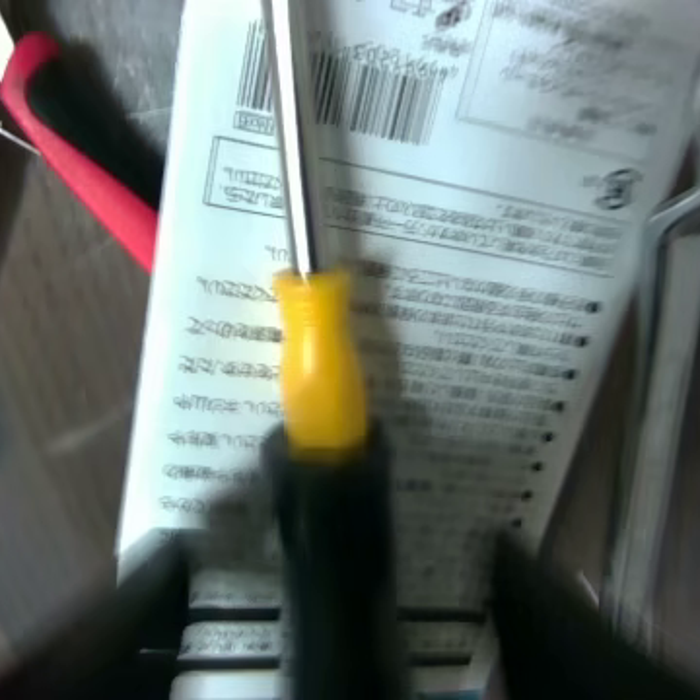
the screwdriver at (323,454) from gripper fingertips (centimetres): 2.3
